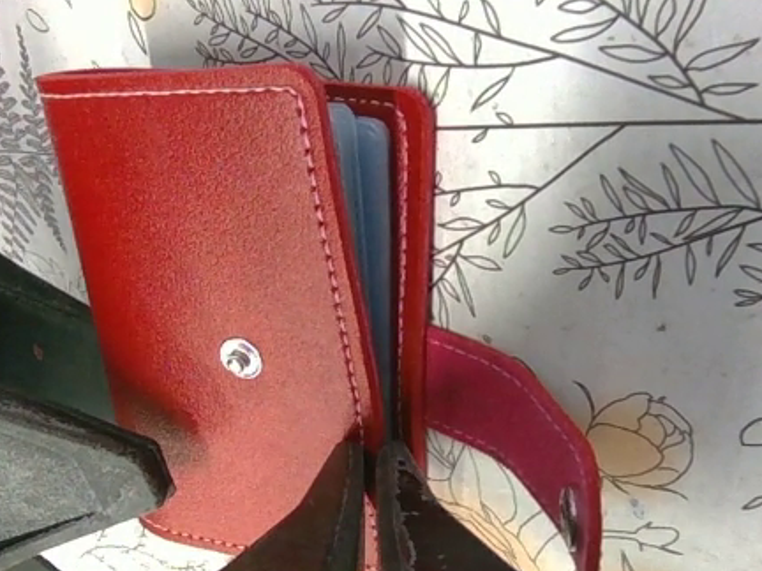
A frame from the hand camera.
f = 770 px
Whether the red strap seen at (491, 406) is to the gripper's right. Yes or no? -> Yes.
